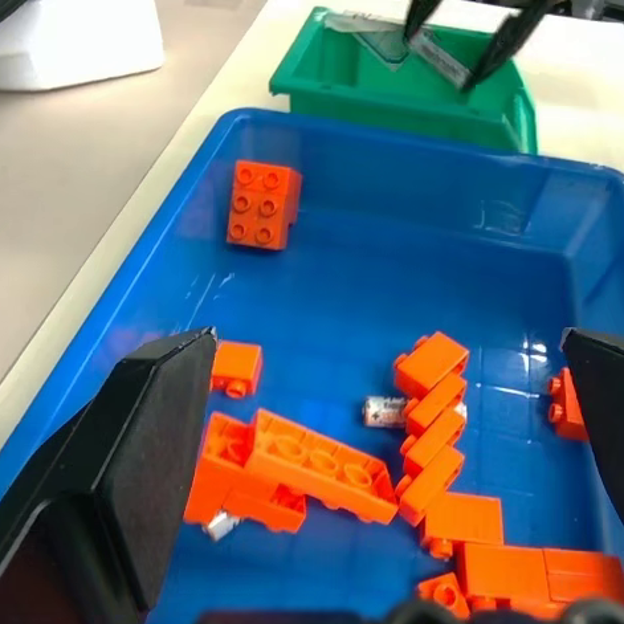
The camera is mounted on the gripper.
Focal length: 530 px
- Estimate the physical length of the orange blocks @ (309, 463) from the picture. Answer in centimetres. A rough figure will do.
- 6 centimetres
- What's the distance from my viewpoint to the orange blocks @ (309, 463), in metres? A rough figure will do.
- 0.19 metres
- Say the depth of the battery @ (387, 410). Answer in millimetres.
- 227 millimetres
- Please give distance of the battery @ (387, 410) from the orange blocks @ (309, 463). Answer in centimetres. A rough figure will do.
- 5 centimetres
